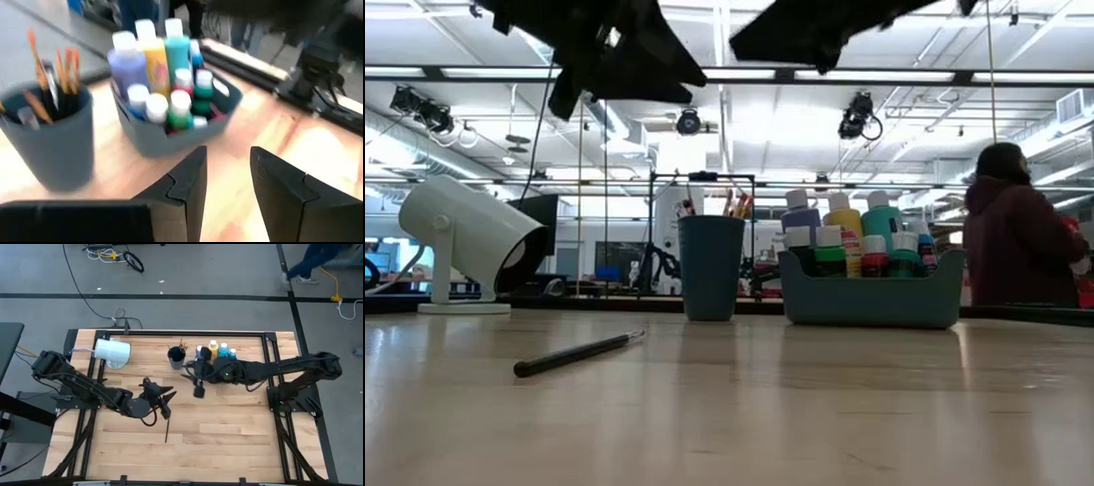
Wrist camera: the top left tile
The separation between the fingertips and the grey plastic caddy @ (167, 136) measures 9 in.
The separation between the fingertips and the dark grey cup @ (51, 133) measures 8 in.
